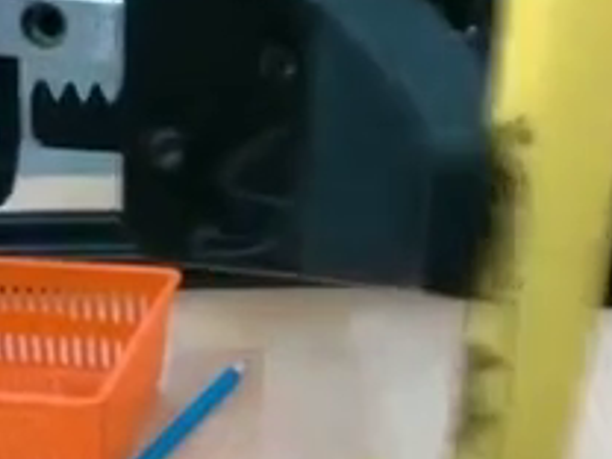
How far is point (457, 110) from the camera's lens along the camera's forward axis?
7.9cm

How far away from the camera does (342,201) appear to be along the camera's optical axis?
0.095 m

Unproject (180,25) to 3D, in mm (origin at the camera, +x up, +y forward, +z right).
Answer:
(27, 132, -16)

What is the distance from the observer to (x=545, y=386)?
71 mm

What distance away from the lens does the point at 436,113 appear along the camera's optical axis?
0.079 m

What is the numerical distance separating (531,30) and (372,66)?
2.3cm

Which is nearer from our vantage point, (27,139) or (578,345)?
(578,345)

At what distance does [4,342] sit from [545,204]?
17.77 inches

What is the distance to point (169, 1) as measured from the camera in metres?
0.131

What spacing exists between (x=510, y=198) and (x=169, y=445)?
1.208ft

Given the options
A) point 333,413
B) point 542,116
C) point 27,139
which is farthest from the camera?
point 333,413

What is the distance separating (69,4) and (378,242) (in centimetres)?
7.9

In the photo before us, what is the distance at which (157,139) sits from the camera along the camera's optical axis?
0.137 metres

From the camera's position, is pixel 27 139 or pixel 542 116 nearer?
pixel 542 116

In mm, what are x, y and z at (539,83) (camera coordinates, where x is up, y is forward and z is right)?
(10, 67, 16)

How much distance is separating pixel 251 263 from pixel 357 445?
30.2 cm

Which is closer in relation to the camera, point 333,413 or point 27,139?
point 27,139

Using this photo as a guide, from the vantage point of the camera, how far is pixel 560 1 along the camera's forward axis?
66 millimetres

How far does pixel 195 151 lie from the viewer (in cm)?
13.8

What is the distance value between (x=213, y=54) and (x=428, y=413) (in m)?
0.330

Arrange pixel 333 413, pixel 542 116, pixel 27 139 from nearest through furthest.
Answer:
1. pixel 542 116
2. pixel 27 139
3. pixel 333 413

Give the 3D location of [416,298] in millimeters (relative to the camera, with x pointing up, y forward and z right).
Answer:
(-40, 540, 63)

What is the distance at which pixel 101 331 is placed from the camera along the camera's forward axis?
1.544 feet
